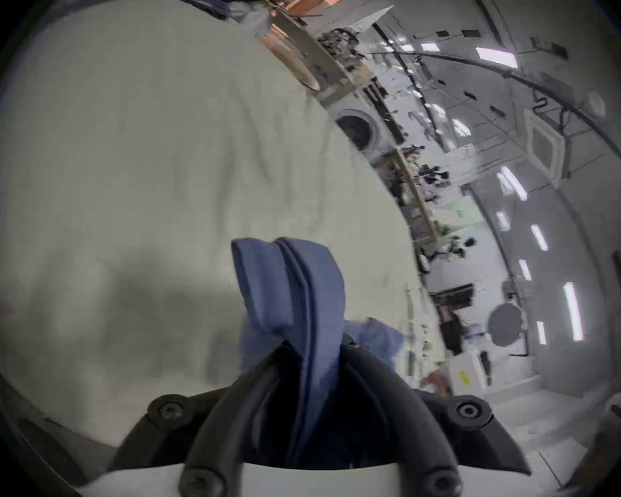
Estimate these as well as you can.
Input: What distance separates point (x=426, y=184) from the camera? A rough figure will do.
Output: 392 centimeters
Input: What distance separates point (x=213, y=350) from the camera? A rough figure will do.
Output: 19 centimeters
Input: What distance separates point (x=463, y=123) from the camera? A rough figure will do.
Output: 515 centimeters
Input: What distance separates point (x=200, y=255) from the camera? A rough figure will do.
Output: 21 centimeters
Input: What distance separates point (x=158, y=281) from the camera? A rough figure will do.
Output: 16 centimeters
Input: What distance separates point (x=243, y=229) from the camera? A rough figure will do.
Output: 27 centimeters
